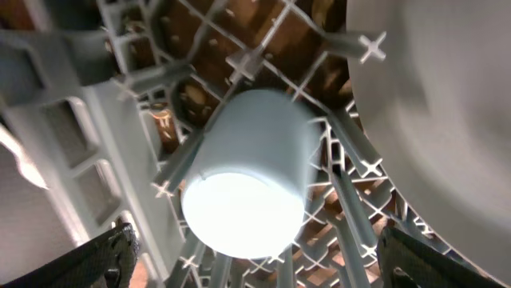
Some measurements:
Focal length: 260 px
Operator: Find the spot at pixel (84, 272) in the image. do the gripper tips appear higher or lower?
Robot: higher
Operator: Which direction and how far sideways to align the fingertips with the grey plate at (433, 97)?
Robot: 12.5 cm to the right
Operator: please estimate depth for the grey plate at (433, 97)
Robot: 17.9 cm
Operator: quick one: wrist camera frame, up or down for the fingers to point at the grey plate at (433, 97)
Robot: up
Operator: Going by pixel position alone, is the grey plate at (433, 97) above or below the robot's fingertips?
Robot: above
